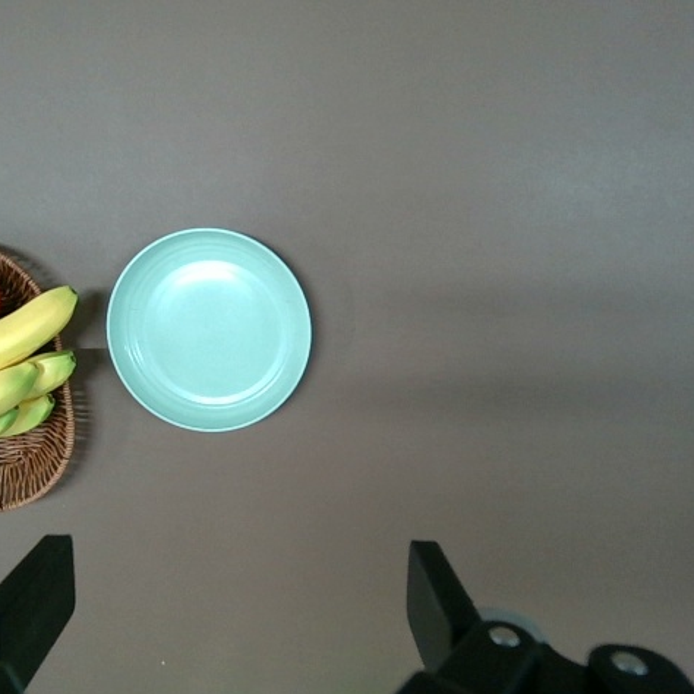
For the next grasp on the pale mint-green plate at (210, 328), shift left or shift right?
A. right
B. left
B.
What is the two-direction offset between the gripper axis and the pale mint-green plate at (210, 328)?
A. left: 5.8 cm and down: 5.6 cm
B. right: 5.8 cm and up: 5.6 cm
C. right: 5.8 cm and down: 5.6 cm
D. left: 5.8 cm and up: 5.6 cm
D.
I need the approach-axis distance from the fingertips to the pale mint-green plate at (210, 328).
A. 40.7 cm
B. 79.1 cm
A.
